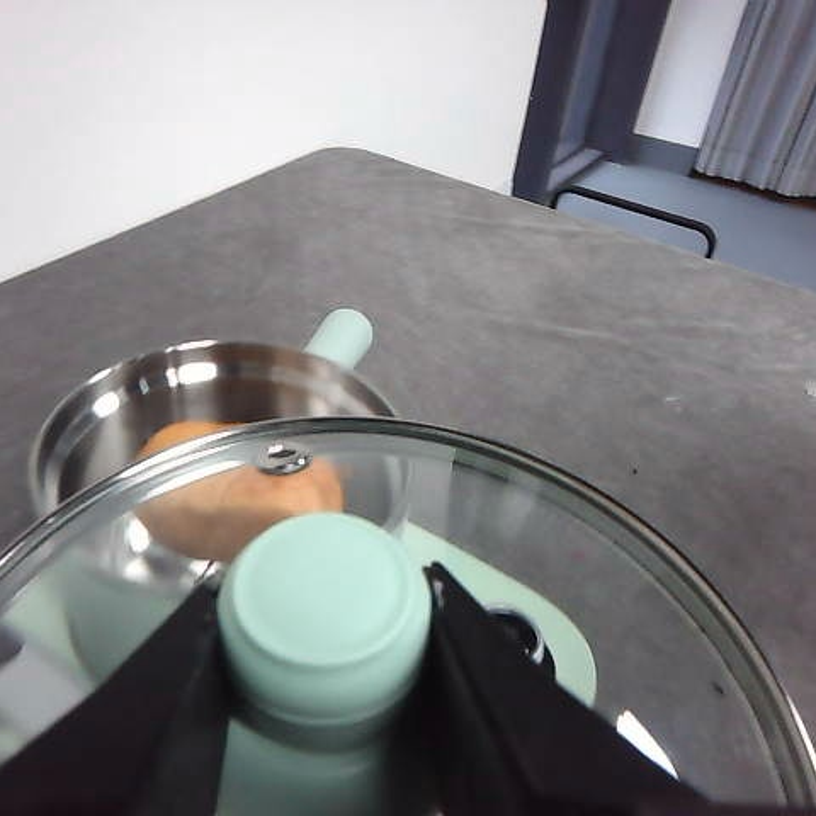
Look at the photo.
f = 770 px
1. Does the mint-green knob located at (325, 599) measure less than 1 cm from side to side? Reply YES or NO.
NO
